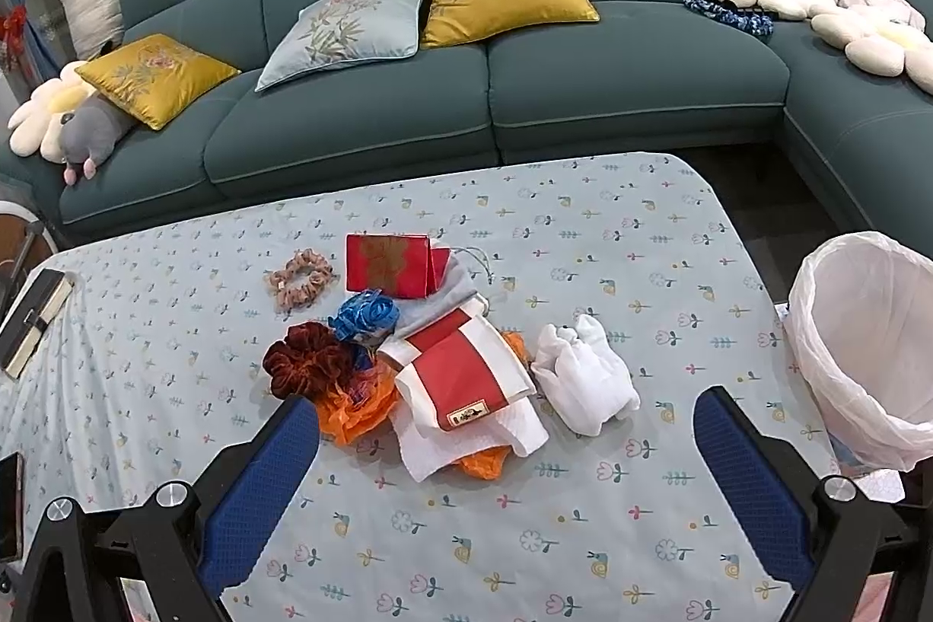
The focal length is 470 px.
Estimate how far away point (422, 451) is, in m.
0.325
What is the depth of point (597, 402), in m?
0.332
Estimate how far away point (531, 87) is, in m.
0.919
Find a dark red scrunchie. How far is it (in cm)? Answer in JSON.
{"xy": [308, 362], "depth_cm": 39.2}
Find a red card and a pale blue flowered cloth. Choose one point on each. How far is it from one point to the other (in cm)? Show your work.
Red card: pixel (396, 266), depth ≈ 39.8 cm
Pale blue flowered cloth: pixel (591, 585), depth ≈ 26.2 cm
Difference across the image ≈ 26.7 cm
Depth difference = 39.8 − 26.2 = 13.6 cm
Total distance = √(difference across the image² + depth difference²) = √(26.7² + 13.6²) = 30.0 cm
